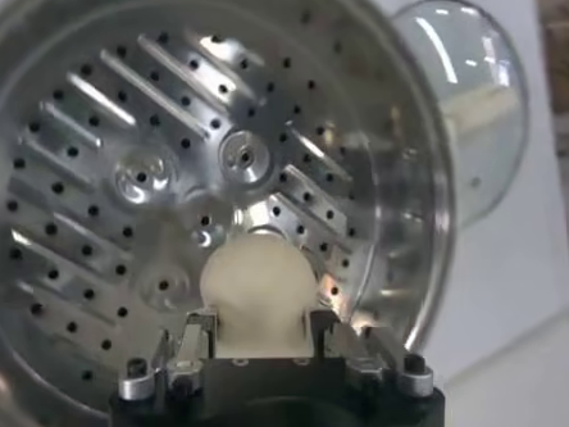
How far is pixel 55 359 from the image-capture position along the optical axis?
241 mm

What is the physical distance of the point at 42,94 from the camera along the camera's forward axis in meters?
0.230

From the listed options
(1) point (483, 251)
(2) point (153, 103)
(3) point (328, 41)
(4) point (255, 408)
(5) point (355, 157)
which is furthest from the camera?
(1) point (483, 251)

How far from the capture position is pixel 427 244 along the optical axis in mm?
294

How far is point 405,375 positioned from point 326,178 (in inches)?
7.76

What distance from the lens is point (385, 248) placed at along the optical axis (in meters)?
0.333

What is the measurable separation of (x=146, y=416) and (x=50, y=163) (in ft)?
0.564

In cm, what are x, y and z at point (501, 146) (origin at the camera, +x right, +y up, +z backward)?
(29.9, 9.2, -61.7)

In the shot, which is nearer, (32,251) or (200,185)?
(32,251)

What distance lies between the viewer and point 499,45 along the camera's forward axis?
60.7 cm

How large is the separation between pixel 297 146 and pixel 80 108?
0.150 metres

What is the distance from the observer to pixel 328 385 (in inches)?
5.92

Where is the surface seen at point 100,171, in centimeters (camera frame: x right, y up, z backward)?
(-11.3, 2.6, -25.0)

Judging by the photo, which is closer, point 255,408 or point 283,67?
point 255,408

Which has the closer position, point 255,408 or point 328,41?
point 255,408

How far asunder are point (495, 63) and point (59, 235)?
596mm

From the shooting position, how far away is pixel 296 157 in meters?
0.313

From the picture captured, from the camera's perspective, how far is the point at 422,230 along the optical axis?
0.299 meters

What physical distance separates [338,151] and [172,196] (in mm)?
133

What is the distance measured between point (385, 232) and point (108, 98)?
22.0 cm

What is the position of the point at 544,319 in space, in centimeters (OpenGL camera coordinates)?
(39.3, -16.2, -67.8)

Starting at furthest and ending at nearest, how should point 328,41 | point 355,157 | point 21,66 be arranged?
point 355,157, point 328,41, point 21,66

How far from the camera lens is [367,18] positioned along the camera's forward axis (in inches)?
9.96
